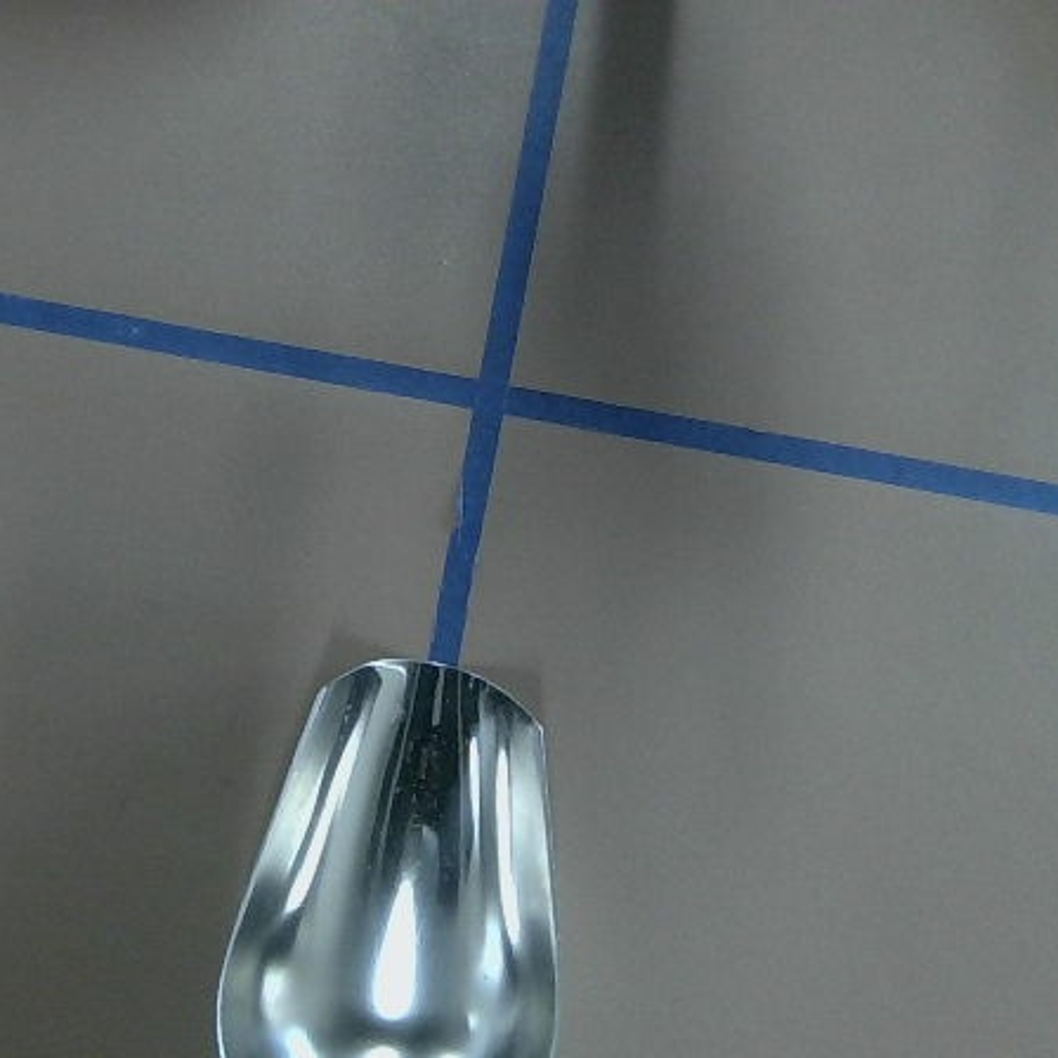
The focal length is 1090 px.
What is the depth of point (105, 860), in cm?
34.6
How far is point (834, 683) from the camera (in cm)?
35.4
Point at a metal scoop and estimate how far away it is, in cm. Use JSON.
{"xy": [390, 962], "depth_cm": 31.7}
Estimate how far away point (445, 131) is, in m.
0.361
